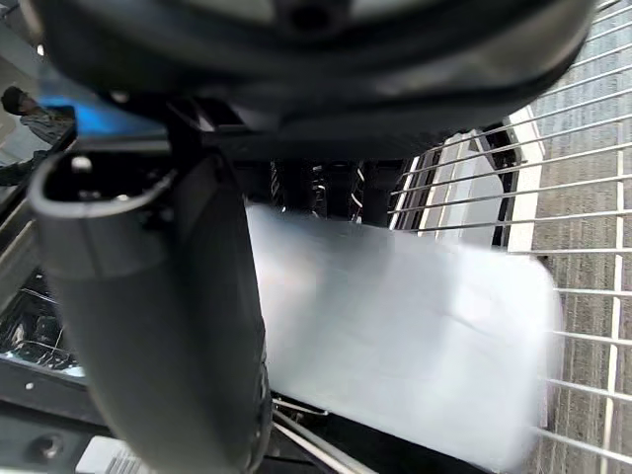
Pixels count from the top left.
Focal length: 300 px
Report the depth value at pixel <153, 421>. Use millimetres. No need to be exact.

Roughly 61 millimeters.

What's the z-distance of the cup @ <396, 325> from the camera in millimetres? No need to be exact.

Roughly 102 millimeters.

Tell me if pixel <356, 325> is farther away than pixel <60, 446>. (yes/no)

No.

Out of pixel <56, 97> and pixel <504, 294>, which is closer in?

Pixel <56, 97>.

